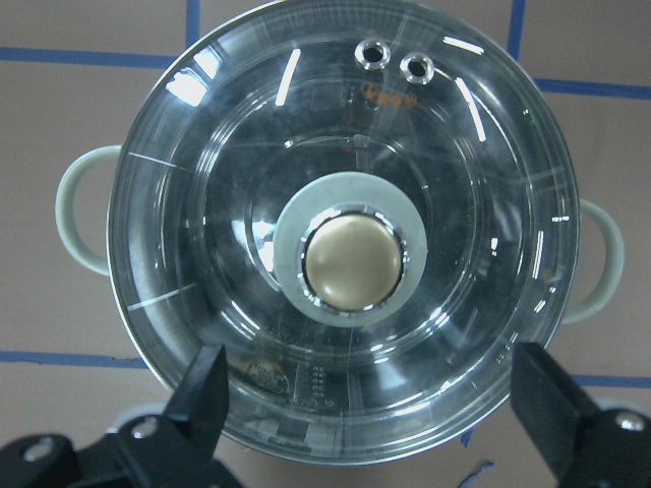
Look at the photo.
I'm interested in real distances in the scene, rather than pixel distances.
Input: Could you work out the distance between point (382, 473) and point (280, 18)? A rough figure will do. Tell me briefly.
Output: roughly 36 centimeters
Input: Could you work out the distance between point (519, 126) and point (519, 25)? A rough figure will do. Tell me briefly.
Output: roughly 17 centimeters
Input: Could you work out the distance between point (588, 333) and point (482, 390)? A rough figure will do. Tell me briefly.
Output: roughly 19 centimeters
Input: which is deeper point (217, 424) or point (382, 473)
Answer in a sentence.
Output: My answer is point (382, 473).
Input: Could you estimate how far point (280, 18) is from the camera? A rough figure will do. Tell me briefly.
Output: Approximately 23 centimeters.
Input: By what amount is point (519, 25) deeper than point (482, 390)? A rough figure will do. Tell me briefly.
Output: Just about 10 centimeters.
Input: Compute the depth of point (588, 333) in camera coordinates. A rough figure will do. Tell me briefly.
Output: Somewhere near 40 centimeters.
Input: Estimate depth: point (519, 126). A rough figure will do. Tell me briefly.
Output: Approximately 24 centimeters.
